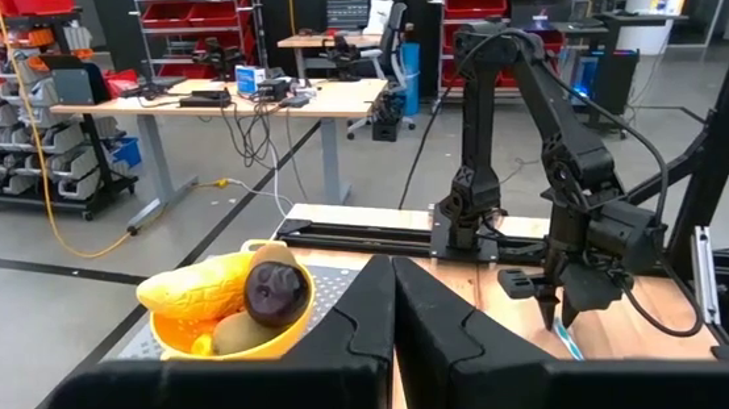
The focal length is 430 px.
farther target (the spot at [375, 88], the spot at [630, 167])	The spot at [630, 167].
the spot at [123, 318] or the spot at [499, 149] in front	The spot at [123, 318].
the spot at [191, 108] z distance from camera	2.2 meters.
depth of the spot at [244, 259]	0.4 meters.
distance camera to the spot at [725, 278]	0.7 meters.
d(the spot at [123, 318], the spot at [630, 167])	3.4 meters.
